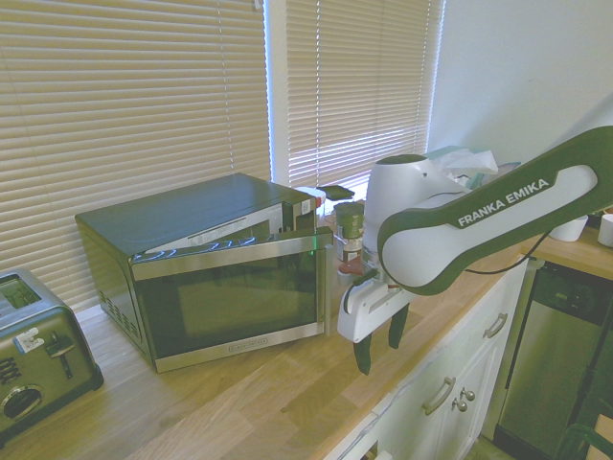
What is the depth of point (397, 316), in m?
0.654
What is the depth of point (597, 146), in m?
0.304
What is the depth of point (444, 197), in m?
0.459
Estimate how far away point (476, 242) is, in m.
0.370
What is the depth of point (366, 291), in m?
0.535
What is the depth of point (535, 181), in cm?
33.0
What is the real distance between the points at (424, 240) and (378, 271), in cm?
16.2
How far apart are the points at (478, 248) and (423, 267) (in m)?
0.057
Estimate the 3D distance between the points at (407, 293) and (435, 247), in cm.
24.7
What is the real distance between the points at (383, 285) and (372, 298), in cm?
3.1
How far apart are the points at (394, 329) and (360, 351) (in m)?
0.096
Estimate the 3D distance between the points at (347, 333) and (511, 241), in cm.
26.7
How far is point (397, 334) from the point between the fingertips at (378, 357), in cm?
5.1
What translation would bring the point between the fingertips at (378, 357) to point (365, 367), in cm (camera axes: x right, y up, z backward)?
-3.0, -0.1, 4.4
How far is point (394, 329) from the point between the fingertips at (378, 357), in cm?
5.6
